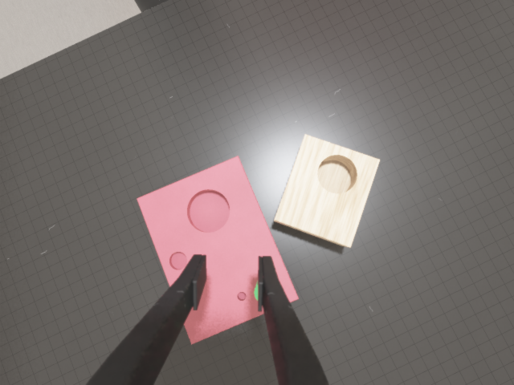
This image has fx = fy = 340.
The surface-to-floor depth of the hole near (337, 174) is 1.7 cm.
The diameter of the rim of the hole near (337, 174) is 2.6 cm.
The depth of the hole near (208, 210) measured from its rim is 0.9 cm.
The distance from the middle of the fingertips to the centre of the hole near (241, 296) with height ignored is 2.6 cm.
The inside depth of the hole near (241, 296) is 0.6 cm.
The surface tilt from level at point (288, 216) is 0 deg.
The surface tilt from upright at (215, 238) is 90 deg.
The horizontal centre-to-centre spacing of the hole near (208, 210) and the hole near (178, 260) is 4.0 cm.
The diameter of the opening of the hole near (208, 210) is 3.0 cm.
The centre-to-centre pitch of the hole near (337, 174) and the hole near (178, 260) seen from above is 12.3 cm.
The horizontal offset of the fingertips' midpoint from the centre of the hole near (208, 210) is 4.1 cm.
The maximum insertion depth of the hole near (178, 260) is 0.5 cm.
